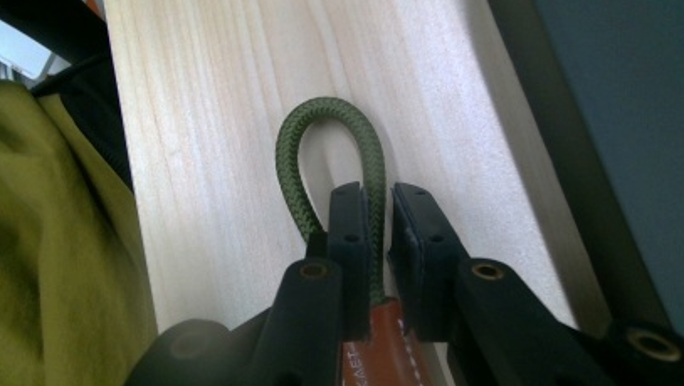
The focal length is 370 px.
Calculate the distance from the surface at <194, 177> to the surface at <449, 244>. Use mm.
95 millimetres
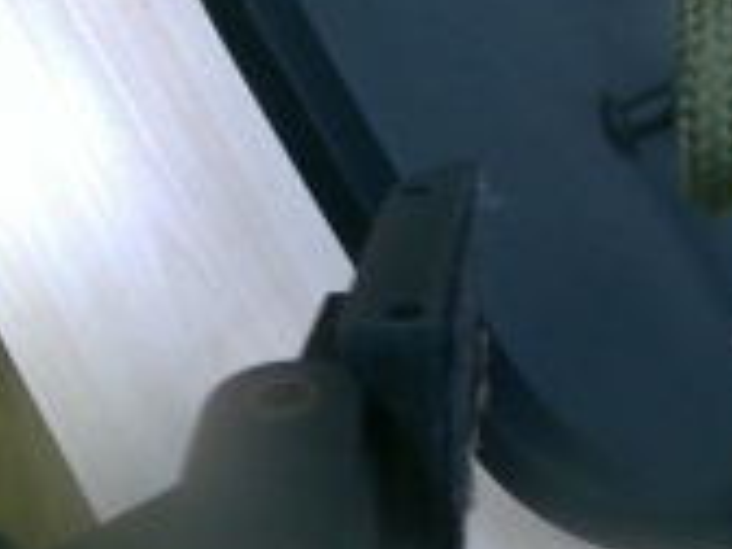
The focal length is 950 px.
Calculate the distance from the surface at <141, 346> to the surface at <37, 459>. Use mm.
116 millimetres
